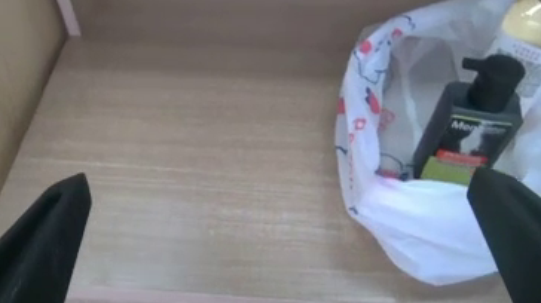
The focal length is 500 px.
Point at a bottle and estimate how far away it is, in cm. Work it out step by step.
Pixel: (474, 124)
Endpoints: (438, 104), (510, 138)
Size in pixels = sqrt((510 - 438)^2 + (138 - 104)^2) = 80 px
Actual size: about 6.4 cm
Distance = focal length * actual size / size in pixels = 500 * 6.4 / 80 = 40.0 cm
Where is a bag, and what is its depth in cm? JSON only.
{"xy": [415, 213], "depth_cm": 36.1}
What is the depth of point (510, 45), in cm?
41.0
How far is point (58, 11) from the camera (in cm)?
57.0
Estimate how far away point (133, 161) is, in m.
0.483
